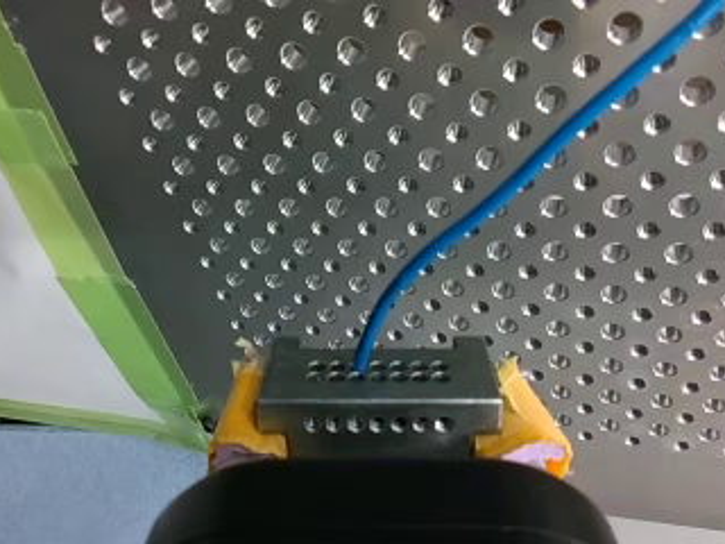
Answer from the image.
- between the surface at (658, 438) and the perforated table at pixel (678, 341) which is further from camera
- The surface at (658, 438)
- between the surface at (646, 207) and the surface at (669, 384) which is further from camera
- The surface at (669, 384)
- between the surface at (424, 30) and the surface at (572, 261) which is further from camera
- The surface at (572, 261)
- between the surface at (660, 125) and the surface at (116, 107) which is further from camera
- The surface at (116, 107)
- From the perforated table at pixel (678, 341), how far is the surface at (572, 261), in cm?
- 6 cm
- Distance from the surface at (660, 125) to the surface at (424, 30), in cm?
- 8 cm
